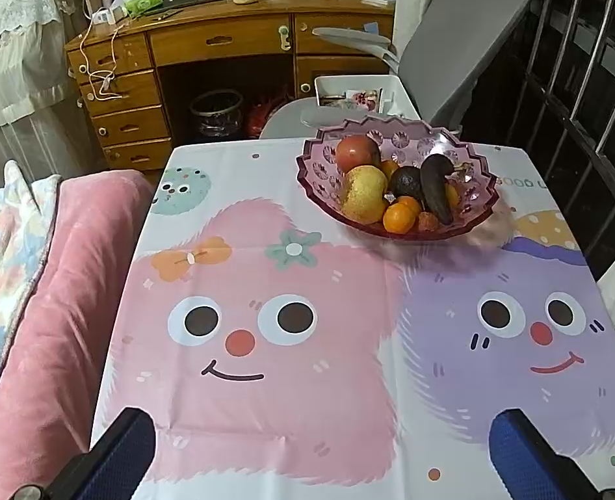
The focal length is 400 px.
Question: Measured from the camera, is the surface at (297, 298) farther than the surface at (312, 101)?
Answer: No.

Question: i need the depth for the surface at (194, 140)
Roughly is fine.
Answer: 172cm.

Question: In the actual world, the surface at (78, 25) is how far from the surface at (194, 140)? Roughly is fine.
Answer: 77cm.

